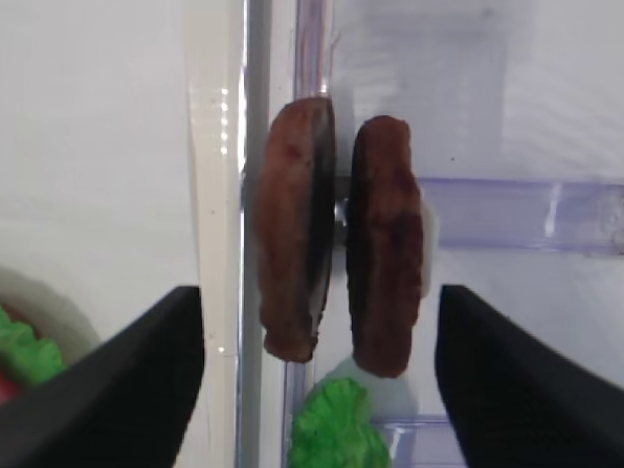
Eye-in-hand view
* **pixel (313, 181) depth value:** 16 centimeters
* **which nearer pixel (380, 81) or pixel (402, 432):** pixel (380, 81)
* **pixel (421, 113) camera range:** 23 centimeters
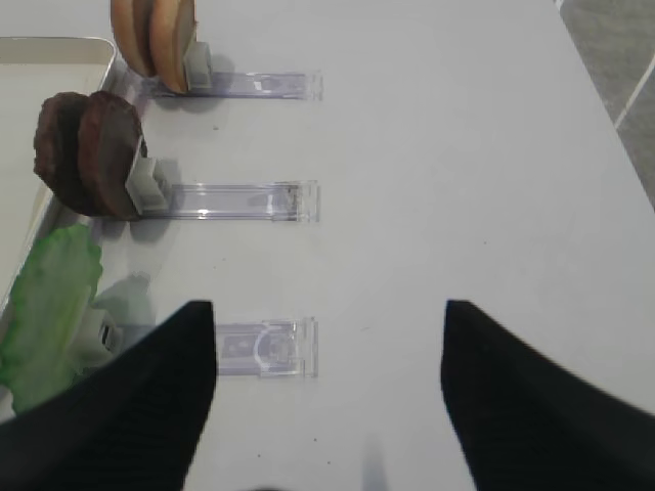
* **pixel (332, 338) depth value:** 34 centimeters
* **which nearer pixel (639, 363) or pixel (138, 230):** pixel (639, 363)
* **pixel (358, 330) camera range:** 34 centimeters
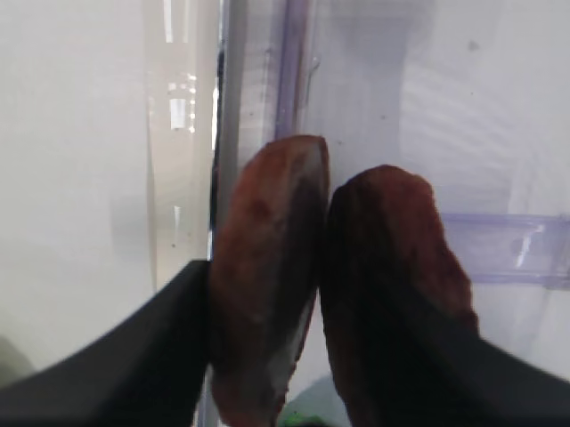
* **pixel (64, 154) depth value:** 17 centimeters
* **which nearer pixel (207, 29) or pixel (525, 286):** pixel (207, 29)
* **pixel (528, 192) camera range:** 20 centimeters
